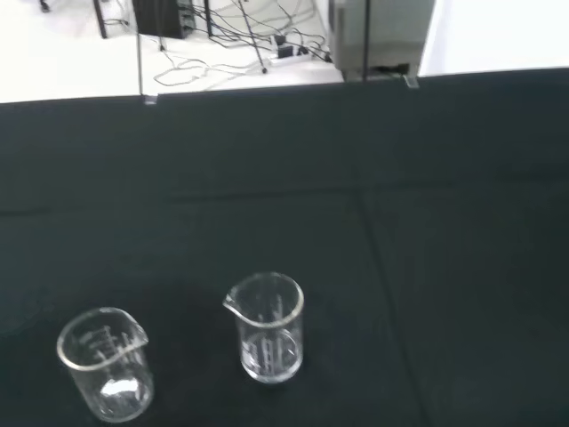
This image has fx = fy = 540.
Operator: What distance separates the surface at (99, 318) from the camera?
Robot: approximately 52 centimeters
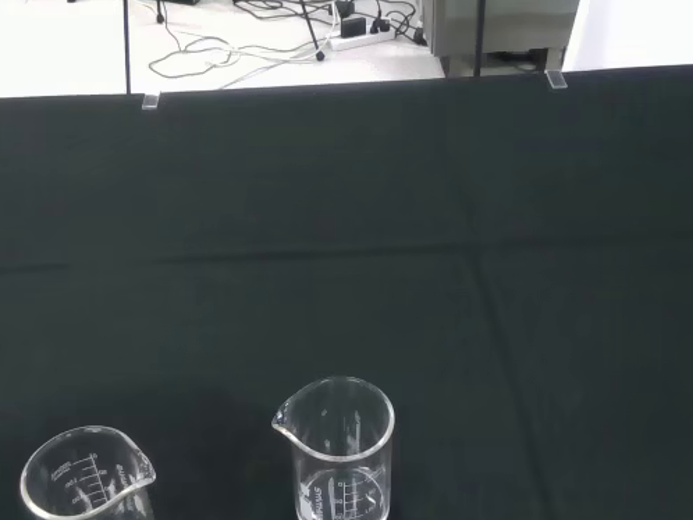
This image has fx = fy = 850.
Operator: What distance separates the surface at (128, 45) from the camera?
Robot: approximately 273 centimeters
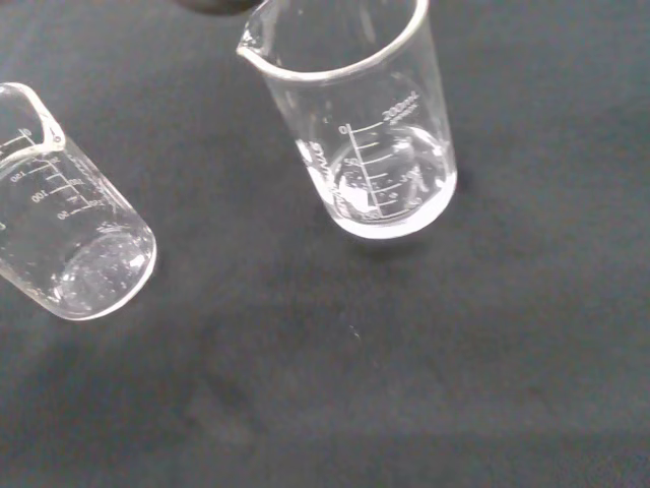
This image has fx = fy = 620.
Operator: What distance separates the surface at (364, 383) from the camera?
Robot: approximately 24 centimeters
